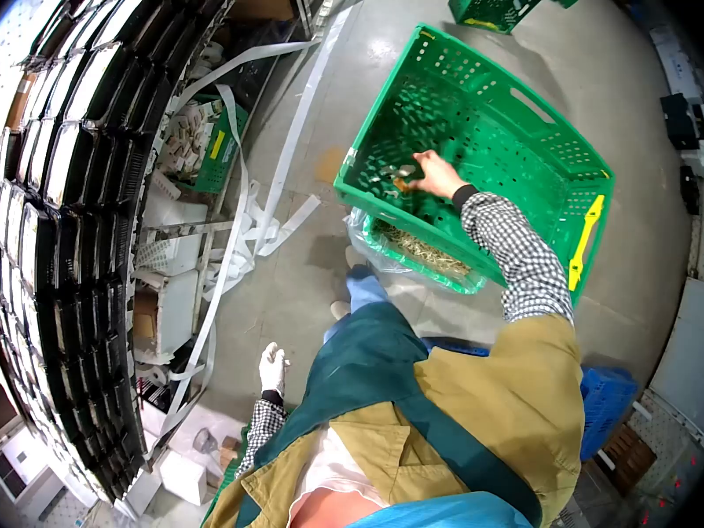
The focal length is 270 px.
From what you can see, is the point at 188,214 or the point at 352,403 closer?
the point at 352,403

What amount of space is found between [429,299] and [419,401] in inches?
46.84

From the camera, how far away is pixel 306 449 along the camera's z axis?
0.229m

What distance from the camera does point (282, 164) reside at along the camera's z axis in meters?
1.275

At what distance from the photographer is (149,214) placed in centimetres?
84.7

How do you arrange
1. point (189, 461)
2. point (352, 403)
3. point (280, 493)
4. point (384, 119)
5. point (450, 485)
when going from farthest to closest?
point (189, 461) → point (384, 119) → point (352, 403) → point (280, 493) → point (450, 485)

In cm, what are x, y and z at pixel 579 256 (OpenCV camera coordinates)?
(56.2, -2.1, 49.7)

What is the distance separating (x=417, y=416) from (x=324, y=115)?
54.94 inches

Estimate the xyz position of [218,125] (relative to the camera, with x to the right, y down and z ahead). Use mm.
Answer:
(-520, -549, 879)

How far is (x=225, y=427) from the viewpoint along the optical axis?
5.114ft

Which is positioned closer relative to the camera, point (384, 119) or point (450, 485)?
point (450, 485)

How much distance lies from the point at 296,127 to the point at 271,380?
1191mm

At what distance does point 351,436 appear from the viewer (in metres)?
0.207

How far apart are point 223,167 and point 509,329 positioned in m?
1.188

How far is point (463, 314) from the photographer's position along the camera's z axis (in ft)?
4.615

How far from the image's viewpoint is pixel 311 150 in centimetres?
127.7

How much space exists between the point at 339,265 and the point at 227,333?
764 mm

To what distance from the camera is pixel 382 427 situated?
20.5 centimetres

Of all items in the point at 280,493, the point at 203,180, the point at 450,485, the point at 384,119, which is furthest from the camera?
the point at 203,180

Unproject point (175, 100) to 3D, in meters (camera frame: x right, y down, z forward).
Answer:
(-0.453, -0.432, 0.503)

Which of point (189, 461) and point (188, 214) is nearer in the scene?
point (188, 214)

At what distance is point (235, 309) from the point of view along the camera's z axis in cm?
140.0

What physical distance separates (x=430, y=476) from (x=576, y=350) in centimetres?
19.2
